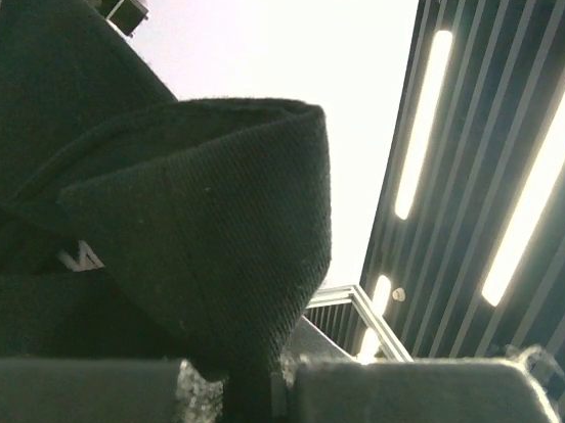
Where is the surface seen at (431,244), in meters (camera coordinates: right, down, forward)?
(0.962, 0.217, 2.589)

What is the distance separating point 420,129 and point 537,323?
1284 mm

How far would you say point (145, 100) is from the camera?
4.26 inches

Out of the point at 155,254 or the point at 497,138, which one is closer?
the point at 155,254

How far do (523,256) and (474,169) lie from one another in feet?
1.77

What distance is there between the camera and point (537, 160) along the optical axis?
199.5cm

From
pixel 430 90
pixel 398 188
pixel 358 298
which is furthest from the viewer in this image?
pixel 398 188

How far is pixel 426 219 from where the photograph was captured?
259.5 cm

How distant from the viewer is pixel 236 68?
709 mm

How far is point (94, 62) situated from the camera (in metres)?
0.11

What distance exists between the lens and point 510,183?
2.11 m

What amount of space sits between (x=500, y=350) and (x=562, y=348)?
351 millimetres

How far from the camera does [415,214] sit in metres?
2.67

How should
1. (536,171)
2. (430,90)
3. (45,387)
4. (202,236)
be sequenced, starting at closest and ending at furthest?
1. (45,387)
2. (202,236)
3. (536,171)
4. (430,90)

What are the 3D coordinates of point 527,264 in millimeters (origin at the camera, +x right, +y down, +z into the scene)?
(1287, 278, 2098)

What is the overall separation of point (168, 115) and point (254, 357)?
57mm

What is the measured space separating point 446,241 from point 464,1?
135.2cm

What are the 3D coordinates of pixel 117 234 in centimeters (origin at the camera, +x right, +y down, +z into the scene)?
(-3.3, 0.5, 7.8)

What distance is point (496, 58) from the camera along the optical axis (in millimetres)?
2112

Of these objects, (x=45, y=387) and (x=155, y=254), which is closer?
(x=45, y=387)

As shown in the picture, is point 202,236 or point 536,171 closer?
point 202,236

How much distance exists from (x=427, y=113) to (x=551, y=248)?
1.02m

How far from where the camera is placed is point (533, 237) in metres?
2.04
